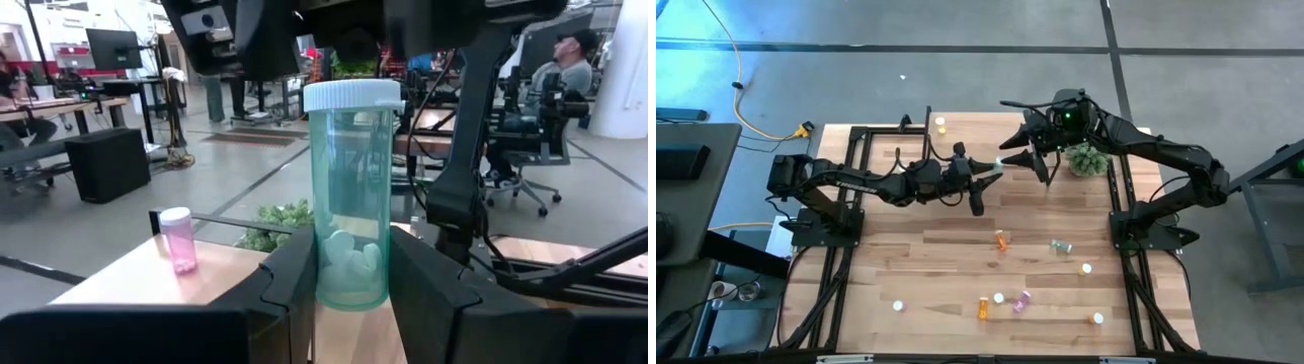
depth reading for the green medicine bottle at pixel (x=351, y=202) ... 0.09 m
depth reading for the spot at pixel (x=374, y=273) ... 0.09 m
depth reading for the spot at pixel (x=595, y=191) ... 2.94 m
